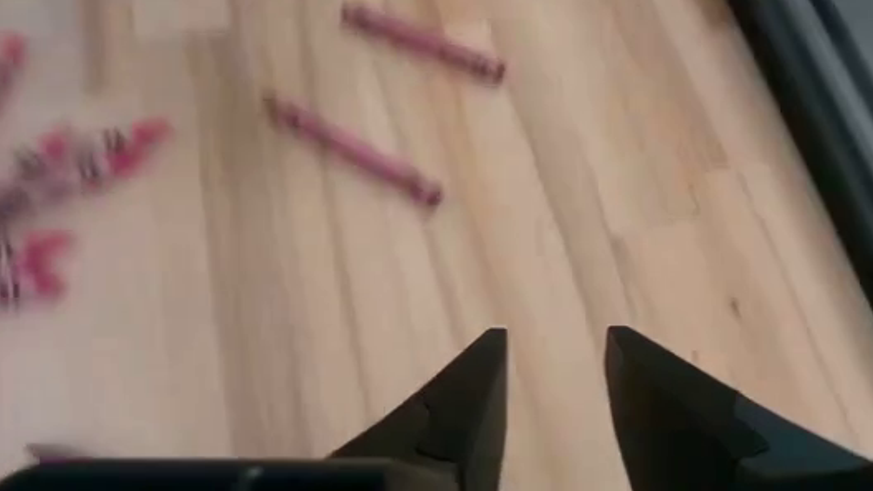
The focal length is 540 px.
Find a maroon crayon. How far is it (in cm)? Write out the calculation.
Location: (371, 20)
Edges: (343, 9), (504, 75)
Size in pixels = sqrt((504 - 343)**2 + (75 - 9)**2) = 174 px
True size ~ 8.5 cm
Distance = focal length * true size / size in pixels = 540 * 8.5 / 174 = 26.4 cm
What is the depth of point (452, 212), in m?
0.234
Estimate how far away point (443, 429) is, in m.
0.064
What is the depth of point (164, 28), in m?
0.245
